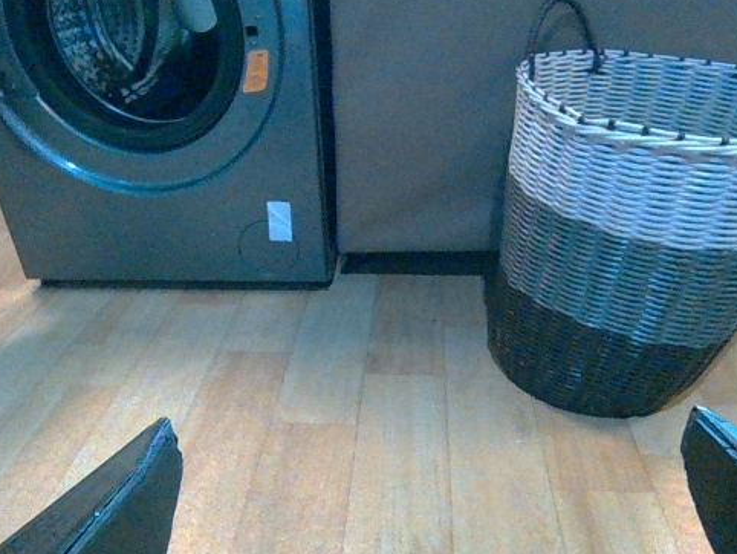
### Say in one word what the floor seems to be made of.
Wood

### Which sits in front relative to the camera, the spot at [341, 417] or the basket at [659, 239]?
the basket at [659, 239]

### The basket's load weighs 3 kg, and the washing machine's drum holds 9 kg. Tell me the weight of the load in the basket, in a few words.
3 kg

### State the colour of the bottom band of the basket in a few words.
Black or very dark

### For this photo, is the spot at [717, 178] or the spot at [331, 322] closer to the camera?
the spot at [717, 178]

### At what distance from the camera does the spot at [704, 331] appear?
around 0.773 m

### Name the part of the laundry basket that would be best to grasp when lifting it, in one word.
Handle

